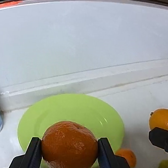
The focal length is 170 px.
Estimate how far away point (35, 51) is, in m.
0.371
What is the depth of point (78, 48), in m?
0.405
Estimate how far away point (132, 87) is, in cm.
49.3
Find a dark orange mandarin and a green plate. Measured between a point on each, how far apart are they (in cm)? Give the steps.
Dark orange mandarin: pixel (69, 148), depth ≈ 9.9 cm
Green plate: pixel (71, 110), depth ≈ 40.1 cm
Offset across the image ≈ 0.5 cm
Depth offset = 40.1 − 9.9 = 30.2 cm
Straight-line distance = √(offset across the image² + depth offset²) = √(0.5² + 30.2²) = 30.2 cm
